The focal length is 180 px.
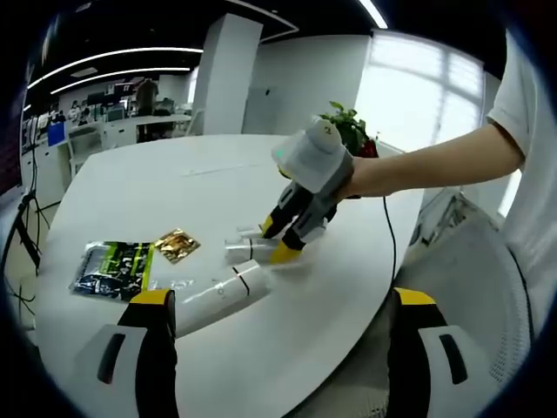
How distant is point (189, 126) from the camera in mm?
1541

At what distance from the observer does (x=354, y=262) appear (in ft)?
1.070

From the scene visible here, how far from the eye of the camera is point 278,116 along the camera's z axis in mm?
3144

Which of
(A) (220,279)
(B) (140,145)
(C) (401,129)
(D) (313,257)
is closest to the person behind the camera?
(A) (220,279)

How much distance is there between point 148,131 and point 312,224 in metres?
3.045

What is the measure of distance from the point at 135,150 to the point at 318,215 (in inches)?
36.69

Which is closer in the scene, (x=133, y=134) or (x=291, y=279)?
(x=291, y=279)

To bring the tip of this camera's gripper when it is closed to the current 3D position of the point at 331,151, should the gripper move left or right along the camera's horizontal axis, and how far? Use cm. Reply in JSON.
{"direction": "right", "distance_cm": 5.0}

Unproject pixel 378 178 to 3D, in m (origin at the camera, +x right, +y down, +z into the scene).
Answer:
(0.113, -0.037, 0.196)

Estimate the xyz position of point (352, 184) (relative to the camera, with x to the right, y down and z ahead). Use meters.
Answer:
(0.082, -0.030, 0.207)

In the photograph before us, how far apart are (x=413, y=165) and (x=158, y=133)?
3116 millimetres

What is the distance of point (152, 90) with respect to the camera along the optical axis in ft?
8.143

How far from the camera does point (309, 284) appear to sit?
0.268 meters

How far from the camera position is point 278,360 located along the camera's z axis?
0.518 feet

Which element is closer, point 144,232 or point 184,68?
point 144,232

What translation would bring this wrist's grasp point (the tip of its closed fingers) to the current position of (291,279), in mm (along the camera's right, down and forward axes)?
(17, 57, 146)

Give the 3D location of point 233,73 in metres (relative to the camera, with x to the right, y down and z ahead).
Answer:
(-0.783, -2.165, 2.295)

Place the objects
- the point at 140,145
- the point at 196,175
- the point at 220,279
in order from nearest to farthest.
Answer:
the point at 220,279 → the point at 196,175 → the point at 140,145

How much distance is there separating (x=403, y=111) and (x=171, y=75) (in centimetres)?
606.6

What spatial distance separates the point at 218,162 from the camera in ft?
2.135

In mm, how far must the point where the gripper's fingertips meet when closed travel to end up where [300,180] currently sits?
112

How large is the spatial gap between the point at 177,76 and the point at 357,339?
6658 mm

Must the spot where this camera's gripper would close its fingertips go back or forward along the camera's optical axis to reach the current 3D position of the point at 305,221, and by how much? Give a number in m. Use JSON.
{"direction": "forward", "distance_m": 0.111}

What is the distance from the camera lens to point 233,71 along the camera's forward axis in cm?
227.5

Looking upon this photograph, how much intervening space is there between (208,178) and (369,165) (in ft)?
1.495

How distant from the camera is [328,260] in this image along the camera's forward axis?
0.320 m
